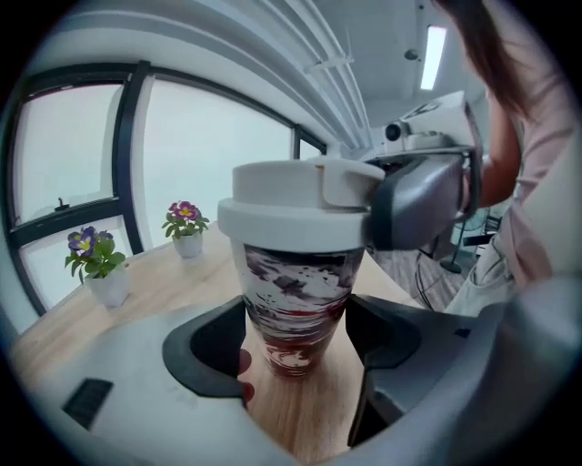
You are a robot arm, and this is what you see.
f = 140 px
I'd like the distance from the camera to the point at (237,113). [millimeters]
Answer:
Approximately 936 millimeters
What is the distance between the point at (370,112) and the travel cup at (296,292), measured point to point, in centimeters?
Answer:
Approximately 396.3 centimeters
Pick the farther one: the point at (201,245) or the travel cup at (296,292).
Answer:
The point at (201,245)
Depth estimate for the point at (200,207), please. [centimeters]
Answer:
Approximately 92.5 centimeters
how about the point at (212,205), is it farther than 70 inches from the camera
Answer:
No
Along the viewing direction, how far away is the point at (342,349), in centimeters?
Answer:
Approximately 13.8 centimeters
